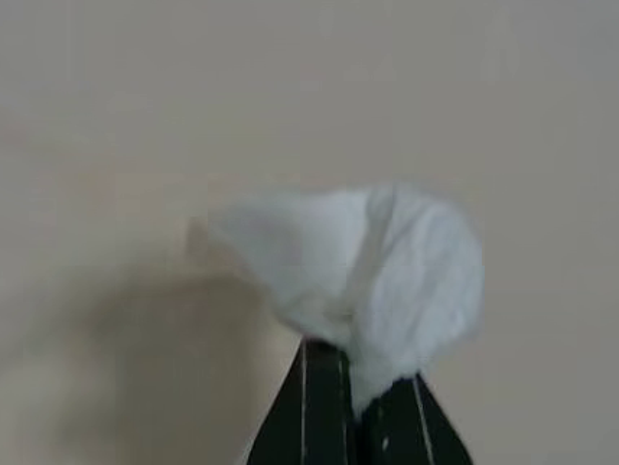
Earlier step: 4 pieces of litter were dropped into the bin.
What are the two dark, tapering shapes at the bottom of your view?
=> They look like the fingers of my gripper.
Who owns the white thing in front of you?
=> I can't tell who owns it from the photo.
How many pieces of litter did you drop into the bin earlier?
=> I dropped 4 pieces of litter into the bin.
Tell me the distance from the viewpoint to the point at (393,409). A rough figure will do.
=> 8 cm
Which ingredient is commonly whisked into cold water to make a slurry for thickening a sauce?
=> Cornstarch
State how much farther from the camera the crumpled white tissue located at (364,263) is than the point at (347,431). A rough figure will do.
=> 2 cm
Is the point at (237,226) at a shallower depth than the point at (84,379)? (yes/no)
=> Yes
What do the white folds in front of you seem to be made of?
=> Thin, soft paper
